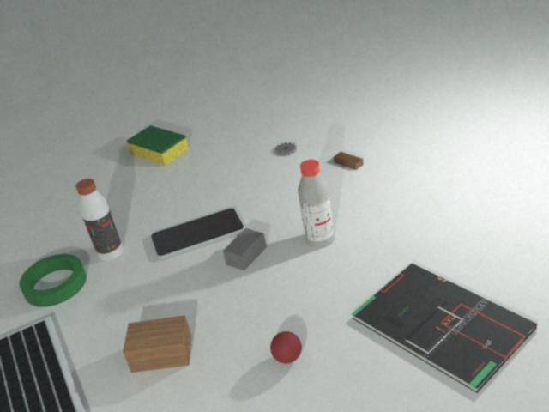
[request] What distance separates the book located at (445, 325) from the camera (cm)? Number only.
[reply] 89.3
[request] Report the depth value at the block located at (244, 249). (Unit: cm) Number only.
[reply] 105.6
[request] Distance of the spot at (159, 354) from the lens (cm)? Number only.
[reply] 90.2
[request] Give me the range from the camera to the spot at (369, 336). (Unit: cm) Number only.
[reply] 91.1
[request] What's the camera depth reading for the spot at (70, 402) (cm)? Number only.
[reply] 87.2
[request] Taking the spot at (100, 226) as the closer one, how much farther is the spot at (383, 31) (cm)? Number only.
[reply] 69.6
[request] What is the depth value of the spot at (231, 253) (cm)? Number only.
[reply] 105.5
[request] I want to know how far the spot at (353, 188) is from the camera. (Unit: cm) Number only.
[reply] 120.7
